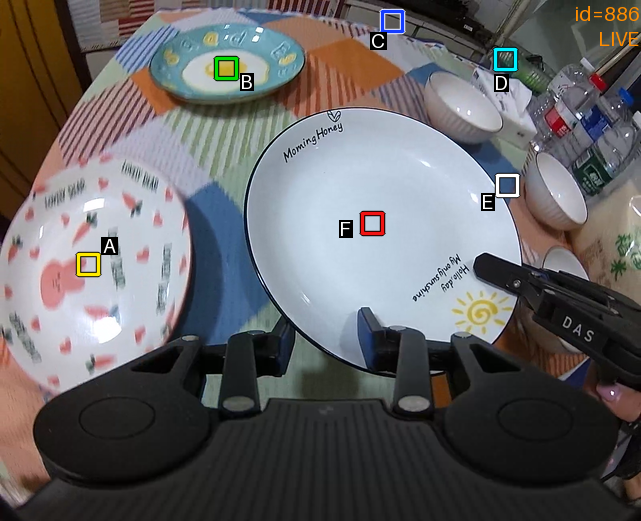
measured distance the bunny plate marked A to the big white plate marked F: 23 centimetres.
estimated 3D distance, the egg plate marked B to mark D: 54 centimetres.
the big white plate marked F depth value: 20 centimetres.
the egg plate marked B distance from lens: 33 centimetres.
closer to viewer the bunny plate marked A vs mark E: The bunny plate marked A.
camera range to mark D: 44 centimetres.
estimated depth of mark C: 104 centimetres.
